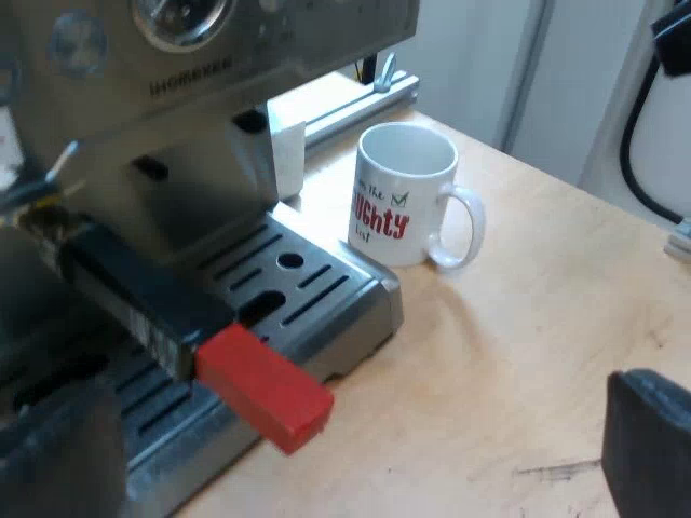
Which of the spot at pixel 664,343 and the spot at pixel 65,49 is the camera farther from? The spot at pixel 664,343.
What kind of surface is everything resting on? A light wooden tabletop
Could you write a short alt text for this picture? A robot's gripper view of a metal espresso machine with a red-tipped handle beside a white mug.
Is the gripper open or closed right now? Open, with its fingers apart
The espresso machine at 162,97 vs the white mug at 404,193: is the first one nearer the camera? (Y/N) Y.
